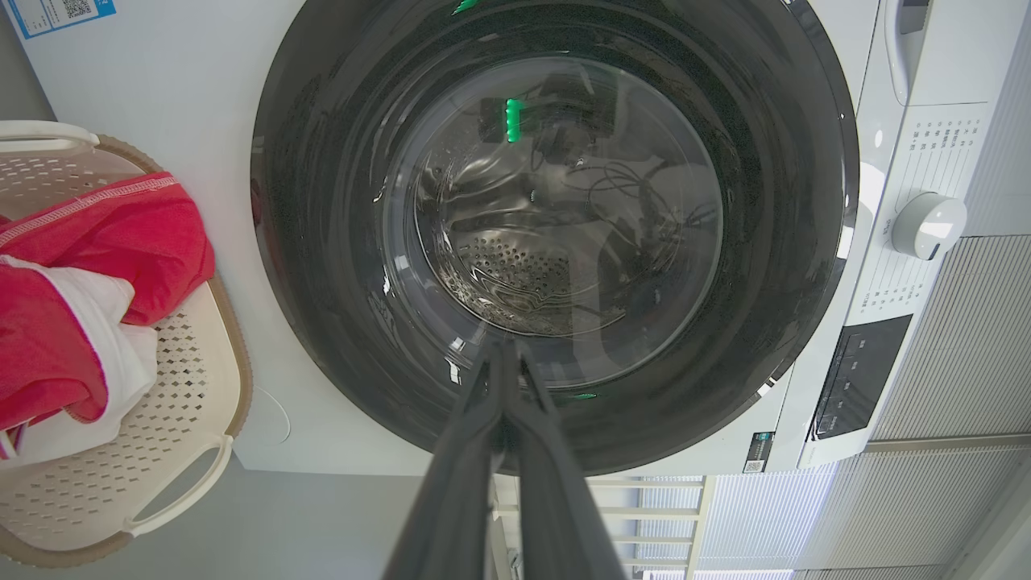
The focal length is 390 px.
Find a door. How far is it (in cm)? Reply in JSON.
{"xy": [322, 242], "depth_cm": 30.6}
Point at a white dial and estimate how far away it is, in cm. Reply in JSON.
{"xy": [926, 225], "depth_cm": 28.8}
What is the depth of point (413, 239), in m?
0.352
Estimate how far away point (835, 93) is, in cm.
23.9
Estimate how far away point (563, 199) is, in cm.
33.3
